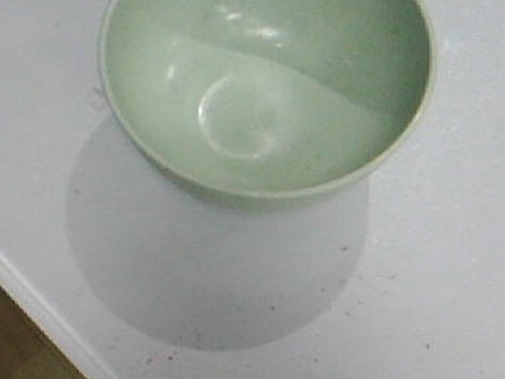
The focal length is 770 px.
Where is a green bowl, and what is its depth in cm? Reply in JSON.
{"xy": [265, 52], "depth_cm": 36.0}
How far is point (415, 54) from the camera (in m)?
0.30
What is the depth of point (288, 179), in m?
0.34
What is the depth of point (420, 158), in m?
0.35
